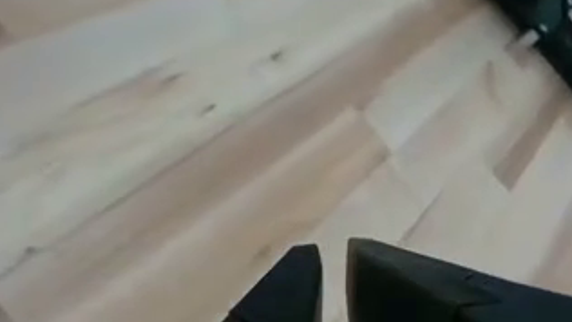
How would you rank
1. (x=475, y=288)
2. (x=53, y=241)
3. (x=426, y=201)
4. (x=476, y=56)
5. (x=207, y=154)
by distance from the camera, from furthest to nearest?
(x=476, y=56) → (x=426, y=201) → (x=207, y=154) → (x=53, y=241) → (x=475, y=288)

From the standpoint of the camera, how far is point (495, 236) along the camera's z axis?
1.468ft

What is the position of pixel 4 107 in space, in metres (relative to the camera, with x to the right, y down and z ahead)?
(-0.140, -0.026, 0.288)

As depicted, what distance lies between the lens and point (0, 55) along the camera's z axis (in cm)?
30.1

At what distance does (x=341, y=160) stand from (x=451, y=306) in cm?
33.3

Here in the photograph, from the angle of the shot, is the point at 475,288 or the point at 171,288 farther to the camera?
the point at 171,288

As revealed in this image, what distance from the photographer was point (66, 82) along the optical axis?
31.4 cm

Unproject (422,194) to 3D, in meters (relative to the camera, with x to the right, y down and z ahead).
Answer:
(0.099, 0.025, 0.428)

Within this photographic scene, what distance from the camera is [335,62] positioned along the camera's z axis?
0.450 meters

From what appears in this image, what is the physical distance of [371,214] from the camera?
1.280 ft

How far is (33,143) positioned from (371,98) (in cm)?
25.6

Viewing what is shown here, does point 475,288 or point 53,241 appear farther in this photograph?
point 53,241

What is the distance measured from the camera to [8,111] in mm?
287

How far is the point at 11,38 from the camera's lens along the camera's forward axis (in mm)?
308

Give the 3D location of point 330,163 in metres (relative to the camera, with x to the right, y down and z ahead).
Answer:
(0.029, 0.002, 0.393)

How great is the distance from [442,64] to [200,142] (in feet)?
0.920

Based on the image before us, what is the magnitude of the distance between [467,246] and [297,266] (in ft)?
1.185

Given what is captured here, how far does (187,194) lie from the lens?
0.320 metres

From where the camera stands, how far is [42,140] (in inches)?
11.41

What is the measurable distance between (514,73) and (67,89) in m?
0.457

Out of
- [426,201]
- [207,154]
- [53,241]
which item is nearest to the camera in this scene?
[53,241]

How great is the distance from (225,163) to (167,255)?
2.84 inches
